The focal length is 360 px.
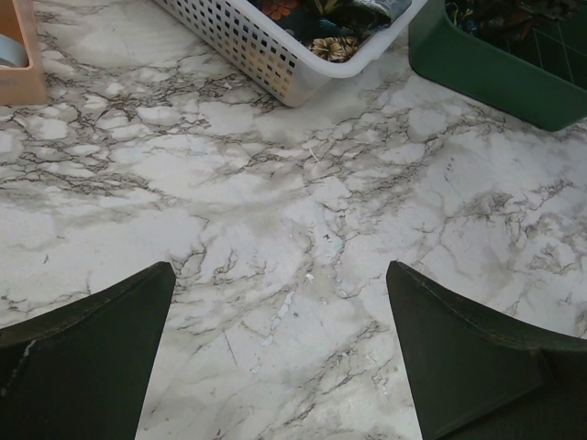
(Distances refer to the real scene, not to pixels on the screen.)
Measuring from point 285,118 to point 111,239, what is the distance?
218 millimetres

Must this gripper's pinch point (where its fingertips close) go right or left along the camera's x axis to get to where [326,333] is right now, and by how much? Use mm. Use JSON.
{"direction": "right", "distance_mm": 34}

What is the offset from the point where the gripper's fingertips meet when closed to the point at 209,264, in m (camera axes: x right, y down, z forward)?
(-0.069, 0.016, 0.165)

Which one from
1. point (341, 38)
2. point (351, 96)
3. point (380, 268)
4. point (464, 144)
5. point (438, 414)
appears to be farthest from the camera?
point (464, 144)

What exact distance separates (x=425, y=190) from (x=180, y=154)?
0.927ft

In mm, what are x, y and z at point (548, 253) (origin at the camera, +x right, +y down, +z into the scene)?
(333, 38, 469)

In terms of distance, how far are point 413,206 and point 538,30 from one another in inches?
15.62

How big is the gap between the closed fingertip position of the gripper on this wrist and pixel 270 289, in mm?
181

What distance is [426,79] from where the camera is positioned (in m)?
0.511

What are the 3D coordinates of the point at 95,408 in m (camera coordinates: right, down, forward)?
(-0.052, 0.047, 0.092)

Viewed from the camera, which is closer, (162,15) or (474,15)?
(162,15)

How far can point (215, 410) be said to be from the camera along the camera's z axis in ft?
0.905

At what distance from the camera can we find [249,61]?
0.365 m

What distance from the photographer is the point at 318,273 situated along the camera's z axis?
13.64 inches

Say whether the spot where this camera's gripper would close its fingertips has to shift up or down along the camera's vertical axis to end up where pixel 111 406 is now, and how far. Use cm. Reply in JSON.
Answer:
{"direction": "down", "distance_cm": 3.2}

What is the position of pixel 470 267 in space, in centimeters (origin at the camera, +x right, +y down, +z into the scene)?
(20.2, 5.0, 41.4)

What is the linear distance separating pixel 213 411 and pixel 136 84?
30.7cm

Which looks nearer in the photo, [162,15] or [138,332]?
[138,332]

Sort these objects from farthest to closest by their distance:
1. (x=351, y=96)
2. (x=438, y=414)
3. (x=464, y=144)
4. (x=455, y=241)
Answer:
(x=464, y=144) → (x=351, y=96) → (x=455, y=241) → (x=438, y=414)

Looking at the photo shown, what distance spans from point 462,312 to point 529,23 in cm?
49.7

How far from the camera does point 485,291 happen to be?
409mm

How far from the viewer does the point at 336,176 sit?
395 millimetres

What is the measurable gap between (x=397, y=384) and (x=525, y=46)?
0.548 meters

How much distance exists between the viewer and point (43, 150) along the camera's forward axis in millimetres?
301

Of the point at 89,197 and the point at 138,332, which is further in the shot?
the point at 89,197

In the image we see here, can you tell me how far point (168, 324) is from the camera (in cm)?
28.6

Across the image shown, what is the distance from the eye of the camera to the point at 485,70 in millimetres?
471
